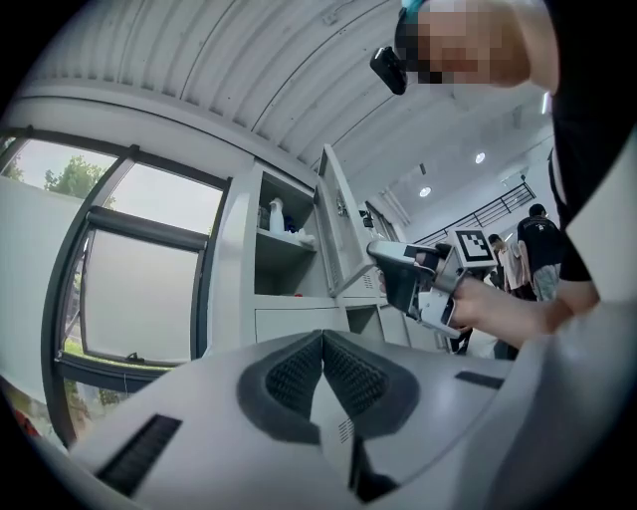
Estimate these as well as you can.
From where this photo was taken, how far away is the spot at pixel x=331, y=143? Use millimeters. 1335 millimeters
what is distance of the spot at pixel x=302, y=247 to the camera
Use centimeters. 53.1 centimeters
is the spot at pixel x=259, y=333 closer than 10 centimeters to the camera no
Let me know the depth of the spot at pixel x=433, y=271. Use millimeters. 183 millimeters
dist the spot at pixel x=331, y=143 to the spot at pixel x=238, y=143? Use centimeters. 90.0 centimeters
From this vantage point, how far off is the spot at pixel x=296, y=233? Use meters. 0.520 meters
